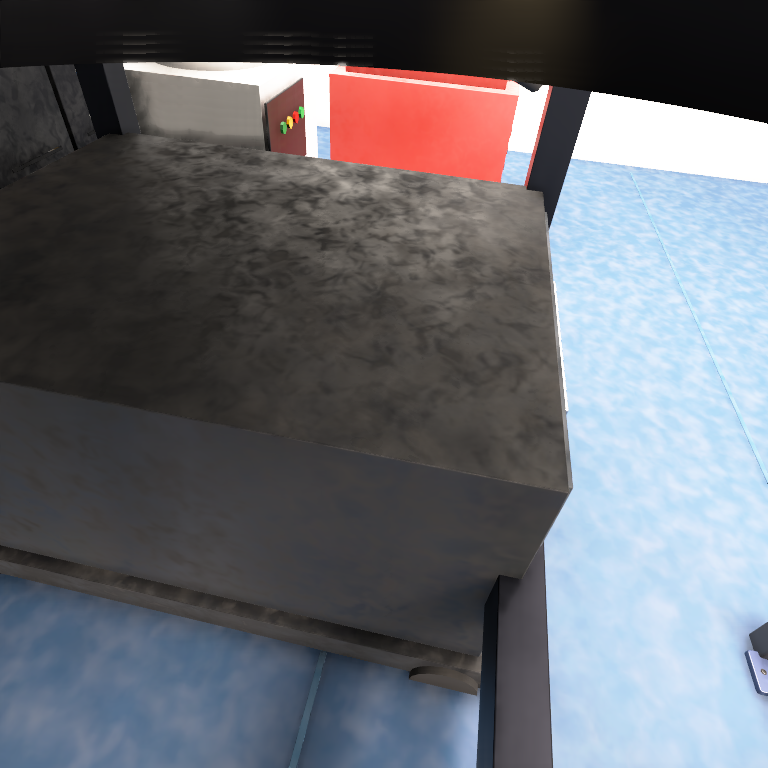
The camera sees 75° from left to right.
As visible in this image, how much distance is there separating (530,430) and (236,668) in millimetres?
567

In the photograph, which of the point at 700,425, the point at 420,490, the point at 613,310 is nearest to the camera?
the point at 420,490

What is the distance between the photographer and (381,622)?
67.7cm

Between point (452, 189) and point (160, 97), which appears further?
point (160, 97)

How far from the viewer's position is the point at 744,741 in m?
0.689

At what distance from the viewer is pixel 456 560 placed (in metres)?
0.527

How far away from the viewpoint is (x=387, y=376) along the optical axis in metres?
0.509

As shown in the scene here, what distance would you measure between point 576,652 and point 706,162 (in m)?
2.411

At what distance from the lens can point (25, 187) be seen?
77.6cm

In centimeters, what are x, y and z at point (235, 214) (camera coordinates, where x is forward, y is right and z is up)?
(75.1, -22.5, 25.6)

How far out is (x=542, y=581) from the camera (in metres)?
0.527

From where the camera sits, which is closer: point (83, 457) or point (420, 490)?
point (420, 490)

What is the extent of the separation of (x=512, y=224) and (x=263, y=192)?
1.332 ft

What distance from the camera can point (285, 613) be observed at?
72.0cm

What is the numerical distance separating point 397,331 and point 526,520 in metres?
0.244

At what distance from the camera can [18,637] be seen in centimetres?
73.1

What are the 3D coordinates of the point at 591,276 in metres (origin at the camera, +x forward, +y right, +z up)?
(1.588, 0.664, 0.344)

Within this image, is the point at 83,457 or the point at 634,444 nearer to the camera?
the point at 83,457

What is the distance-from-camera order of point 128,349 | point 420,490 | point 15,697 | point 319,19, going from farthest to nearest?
point 15,697, point 128,349, point 420,490, point 319,19

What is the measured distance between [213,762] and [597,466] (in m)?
0.829

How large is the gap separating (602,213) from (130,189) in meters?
1.746

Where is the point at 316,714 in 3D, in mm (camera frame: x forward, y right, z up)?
(683, -93, -455)

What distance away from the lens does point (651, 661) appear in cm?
75.8
